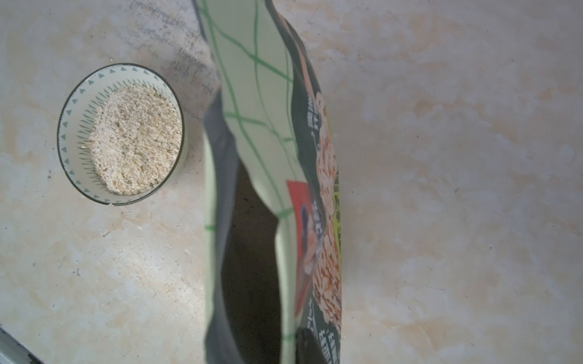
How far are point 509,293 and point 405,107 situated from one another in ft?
0.600

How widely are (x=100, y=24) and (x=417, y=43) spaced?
345mm

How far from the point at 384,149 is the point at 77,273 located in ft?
1.130

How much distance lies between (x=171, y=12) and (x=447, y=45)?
0.952 ft

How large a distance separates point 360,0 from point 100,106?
0.892 ft

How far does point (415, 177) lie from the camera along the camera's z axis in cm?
26.4

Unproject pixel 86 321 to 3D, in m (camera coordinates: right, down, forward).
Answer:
(-0.219, 0.138, 0.270)

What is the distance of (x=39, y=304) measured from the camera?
0.896 feet

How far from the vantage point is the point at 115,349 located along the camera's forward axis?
0.875 feet

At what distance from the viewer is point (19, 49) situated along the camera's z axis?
0.953 feet

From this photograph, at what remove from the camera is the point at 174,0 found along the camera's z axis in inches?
11.23

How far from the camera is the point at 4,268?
277 mm

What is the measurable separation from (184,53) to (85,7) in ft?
0.441

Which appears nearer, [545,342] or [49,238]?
[545,342]

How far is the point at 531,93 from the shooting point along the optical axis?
0.263 m

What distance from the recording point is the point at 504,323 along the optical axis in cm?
25.2

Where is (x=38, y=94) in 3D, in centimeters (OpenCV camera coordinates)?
(-29.3, -9.4, 28.7)

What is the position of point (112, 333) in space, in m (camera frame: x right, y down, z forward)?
(-0.189, 0.148, 0.268)

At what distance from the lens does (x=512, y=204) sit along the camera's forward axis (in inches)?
10.17
